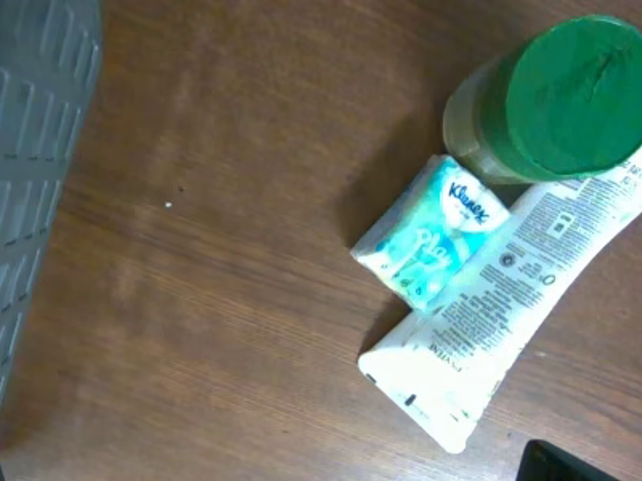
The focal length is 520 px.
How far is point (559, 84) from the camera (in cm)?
21.6
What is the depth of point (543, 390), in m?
0.33
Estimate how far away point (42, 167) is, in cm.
22.5
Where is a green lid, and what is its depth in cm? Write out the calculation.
Pixel: (572, 98)
Edges: (540, 36), (606, 169)
Size in pixels = sqrt((606 - 540)**2 + (169 - 36)**2) = 148 px
Physical size ~ 6.3 cm
Distance from the camera = focal length * physical size / size in pixels = 520 * 6.3 / 148 = 22.1 cm
